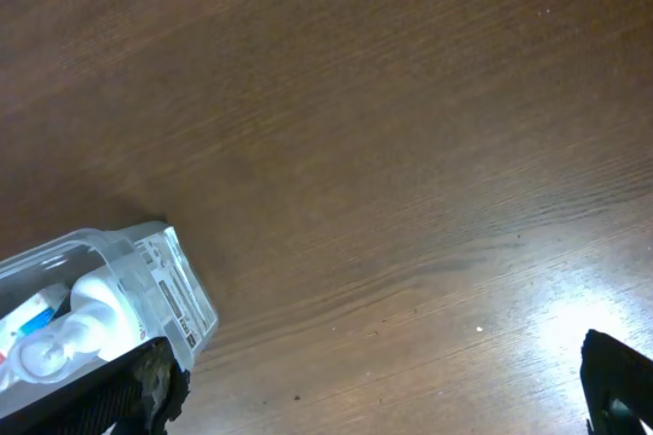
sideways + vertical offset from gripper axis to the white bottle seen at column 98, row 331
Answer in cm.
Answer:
Left 16.7 centimetres / down 9.7 centimetres
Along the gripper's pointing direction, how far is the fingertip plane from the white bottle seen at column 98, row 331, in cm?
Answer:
Around 11.9 centimetres
